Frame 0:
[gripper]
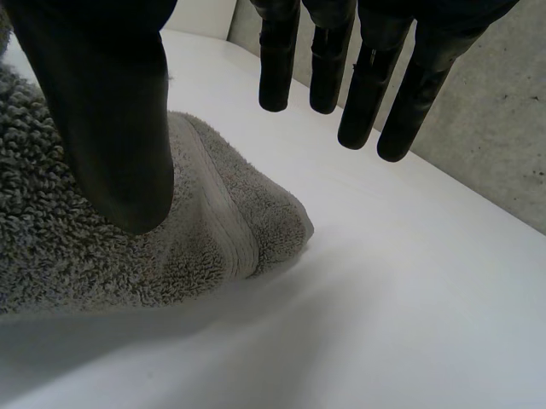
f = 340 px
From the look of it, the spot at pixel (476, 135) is 58 centimeters from the camera.
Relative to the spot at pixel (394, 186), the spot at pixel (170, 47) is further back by 19 centimeters.
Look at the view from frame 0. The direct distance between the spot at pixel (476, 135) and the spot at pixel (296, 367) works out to 56 centimeters.
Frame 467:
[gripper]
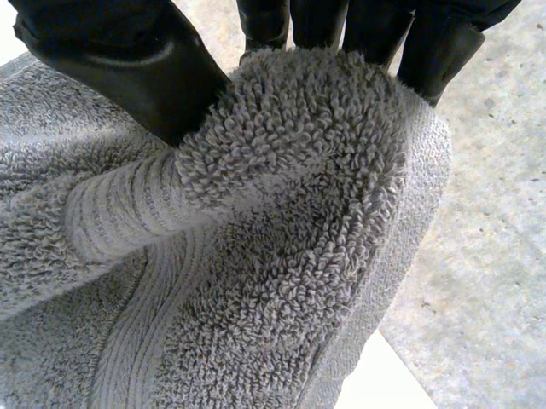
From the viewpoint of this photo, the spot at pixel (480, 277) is 57 centimeters away.
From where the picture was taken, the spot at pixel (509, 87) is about 53 centimeters away.
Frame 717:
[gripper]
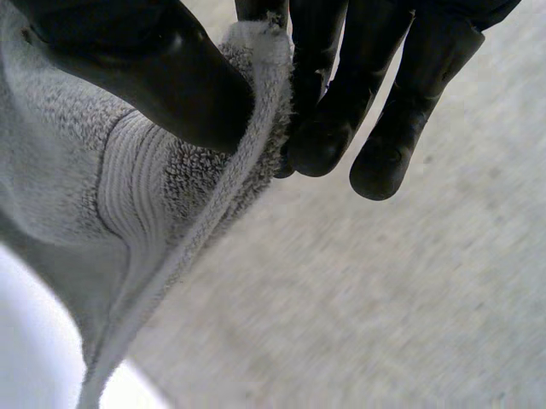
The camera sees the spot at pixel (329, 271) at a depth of 56 centimeters.
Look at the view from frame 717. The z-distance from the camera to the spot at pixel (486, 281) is 53 centimeters.
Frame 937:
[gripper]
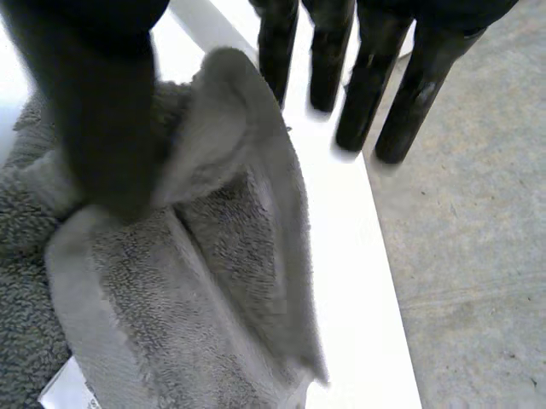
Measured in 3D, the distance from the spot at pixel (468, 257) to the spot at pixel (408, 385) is 25 centimeters.
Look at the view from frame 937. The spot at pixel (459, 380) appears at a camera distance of 55 centimeters.
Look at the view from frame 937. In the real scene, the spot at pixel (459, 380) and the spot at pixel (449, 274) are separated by 17 centimeters, point to point.
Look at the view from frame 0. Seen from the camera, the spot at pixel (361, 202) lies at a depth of 38 centimeters.
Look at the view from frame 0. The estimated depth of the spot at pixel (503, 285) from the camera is 35 centimeters.
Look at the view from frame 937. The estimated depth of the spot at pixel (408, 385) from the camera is 53 centimeters.
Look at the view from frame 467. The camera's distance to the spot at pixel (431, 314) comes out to 61 centimeters.
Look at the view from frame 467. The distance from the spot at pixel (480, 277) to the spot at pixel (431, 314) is 11 centimeters.
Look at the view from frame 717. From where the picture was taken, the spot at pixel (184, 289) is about 58 centimeters away.
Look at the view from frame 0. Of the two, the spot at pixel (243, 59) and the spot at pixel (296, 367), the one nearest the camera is the spot at pixel (296, 367).
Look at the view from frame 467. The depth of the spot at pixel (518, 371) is 55 centimeters.
